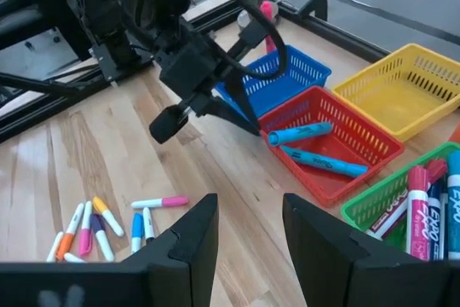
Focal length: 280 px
**If the blue marker located at x=280, y=136 is struck on the side facing toward the pink marker located at x=416, y=175, which way does it get knocked from the camera's view, left or right?**
Left.

**Which way in the image should the pink marker located at x=416, y=175 be dragged so it ends up nearer the blue marker located at x=280, y=136, right or left?**
Left.

